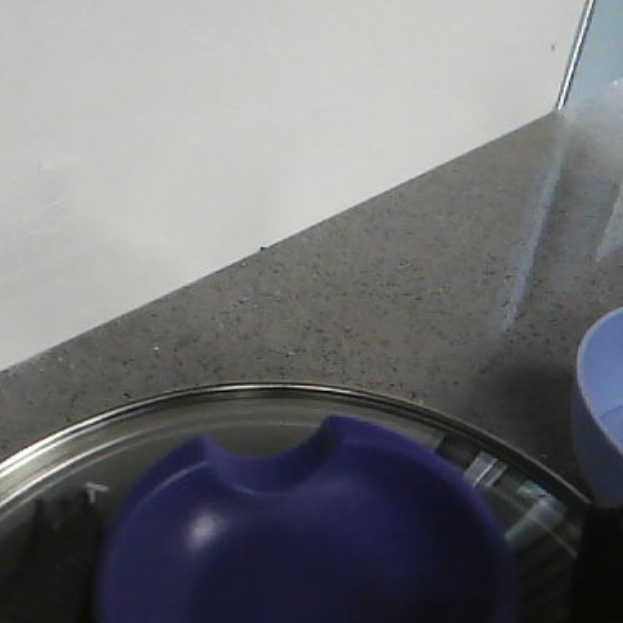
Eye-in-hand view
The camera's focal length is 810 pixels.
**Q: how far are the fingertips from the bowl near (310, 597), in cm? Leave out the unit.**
1.1

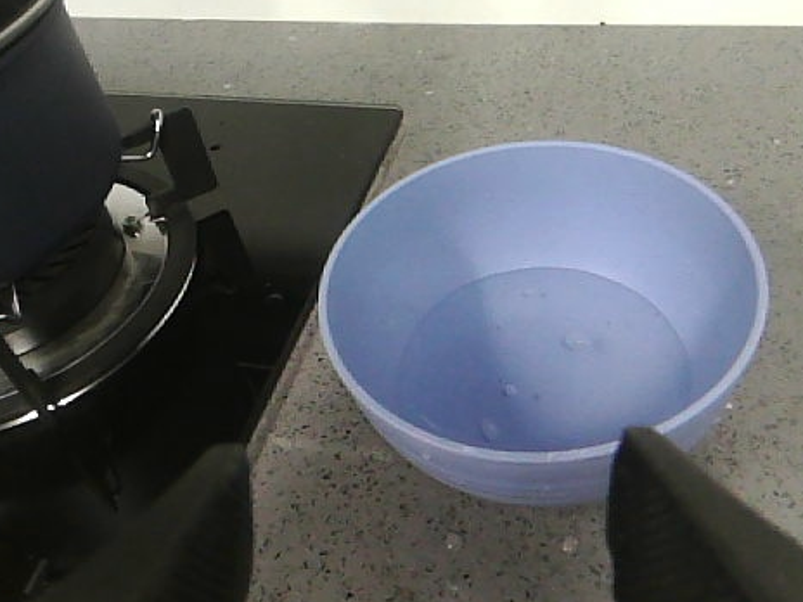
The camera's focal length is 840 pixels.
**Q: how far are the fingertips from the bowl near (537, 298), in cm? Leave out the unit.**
23.7

